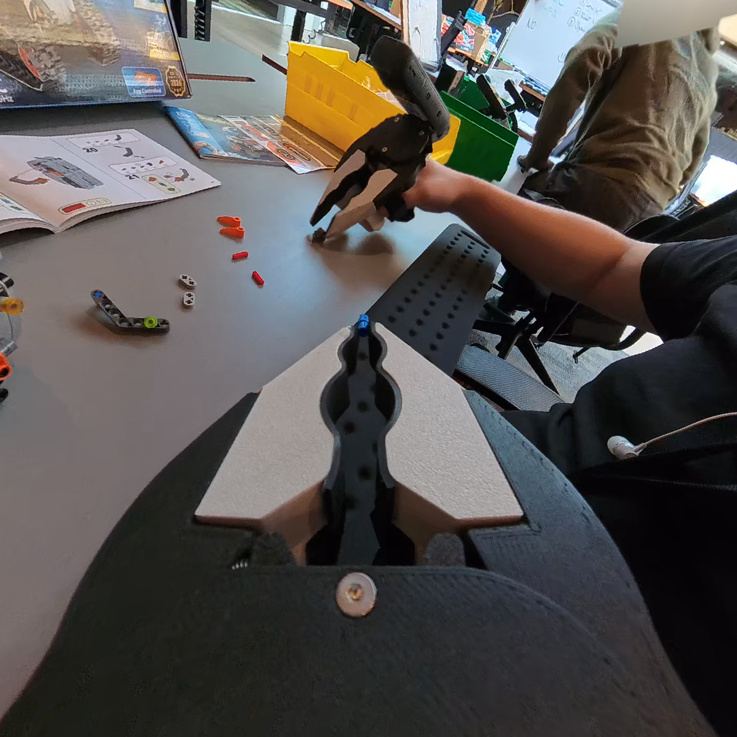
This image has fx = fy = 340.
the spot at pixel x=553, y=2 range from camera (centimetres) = 271.6
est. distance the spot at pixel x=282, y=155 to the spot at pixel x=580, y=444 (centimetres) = 53.3
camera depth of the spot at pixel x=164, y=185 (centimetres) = 34.5
